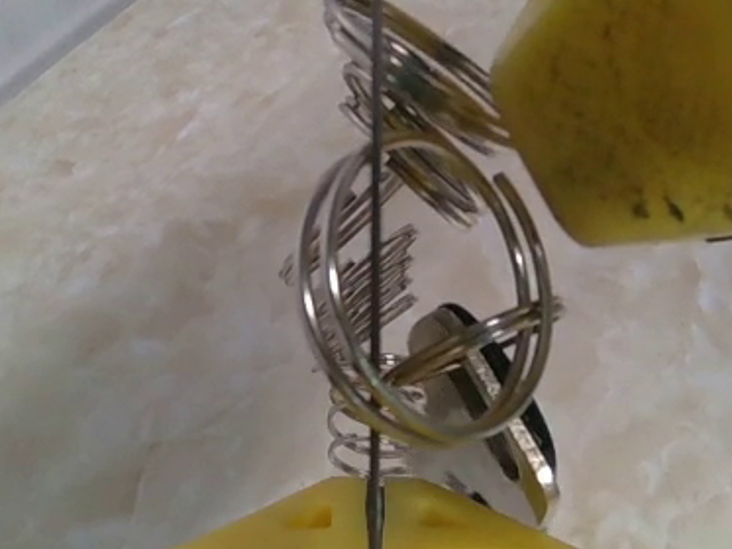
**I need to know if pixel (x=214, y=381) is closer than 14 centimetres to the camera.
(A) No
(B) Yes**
A

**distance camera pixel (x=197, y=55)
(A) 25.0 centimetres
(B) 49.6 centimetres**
B

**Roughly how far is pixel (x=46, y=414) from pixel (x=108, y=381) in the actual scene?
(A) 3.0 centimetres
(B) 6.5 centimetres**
A

